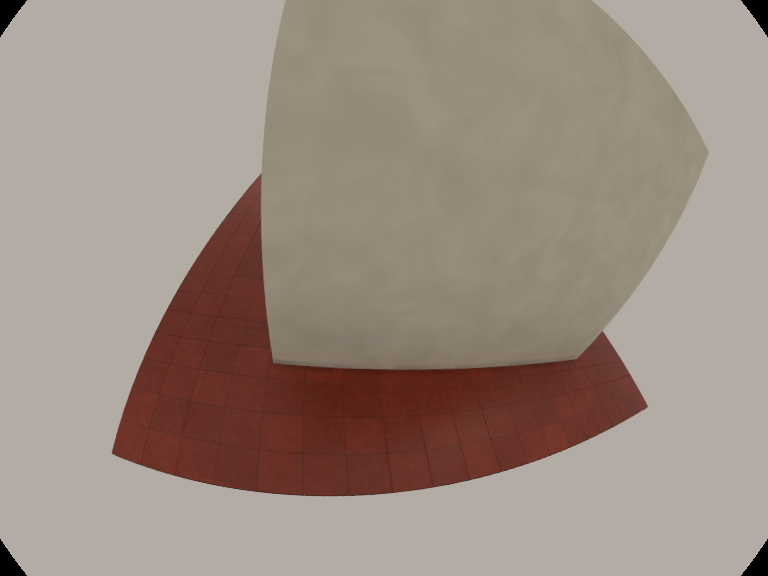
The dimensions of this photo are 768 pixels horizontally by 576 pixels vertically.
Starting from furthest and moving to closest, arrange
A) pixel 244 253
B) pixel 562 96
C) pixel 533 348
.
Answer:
pixel 244 253 > pixel 533 348 > pixel 562 96

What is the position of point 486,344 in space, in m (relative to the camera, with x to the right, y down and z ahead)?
(0.900, 0.496, 2.281)

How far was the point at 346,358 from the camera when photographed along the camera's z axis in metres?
2.146

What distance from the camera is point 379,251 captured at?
151.9 centimetres

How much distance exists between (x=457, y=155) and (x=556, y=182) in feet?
2.194

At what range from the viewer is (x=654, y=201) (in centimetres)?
143.2

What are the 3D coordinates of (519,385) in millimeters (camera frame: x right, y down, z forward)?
(1372, 987, 2450)

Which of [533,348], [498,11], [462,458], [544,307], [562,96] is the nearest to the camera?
[498,11]

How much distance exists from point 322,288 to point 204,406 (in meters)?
1.308

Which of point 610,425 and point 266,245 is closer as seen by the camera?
point 266,245

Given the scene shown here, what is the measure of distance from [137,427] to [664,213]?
185.49 inches

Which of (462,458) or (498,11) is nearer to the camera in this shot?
(498,11)

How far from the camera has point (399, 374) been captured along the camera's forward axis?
2307mm

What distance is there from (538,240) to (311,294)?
149.6cm

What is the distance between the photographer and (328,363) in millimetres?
2167

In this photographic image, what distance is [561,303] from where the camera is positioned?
2069 mm

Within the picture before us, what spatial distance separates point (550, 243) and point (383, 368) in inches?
65.04

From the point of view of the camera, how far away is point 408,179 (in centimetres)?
126.0

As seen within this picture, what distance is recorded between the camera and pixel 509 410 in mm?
2202

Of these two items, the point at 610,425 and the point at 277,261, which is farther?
the point at 610,425

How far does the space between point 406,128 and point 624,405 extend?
4007 millimetres

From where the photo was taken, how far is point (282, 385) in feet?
6.453

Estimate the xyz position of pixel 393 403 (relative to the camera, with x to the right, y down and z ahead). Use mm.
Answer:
(76, 922, 2076)
